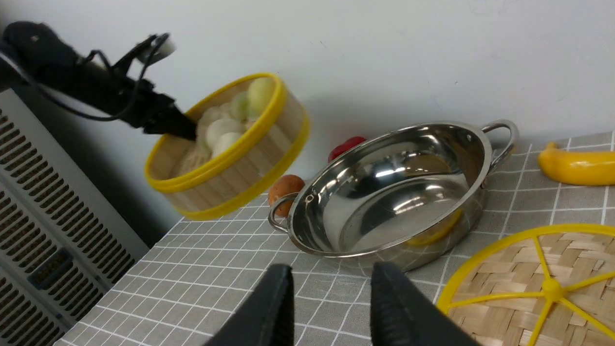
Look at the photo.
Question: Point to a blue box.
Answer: not in the image

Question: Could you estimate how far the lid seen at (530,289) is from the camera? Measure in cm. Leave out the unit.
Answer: 37.0

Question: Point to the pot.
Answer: (394,192)

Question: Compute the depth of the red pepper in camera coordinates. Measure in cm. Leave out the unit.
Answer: 72.8

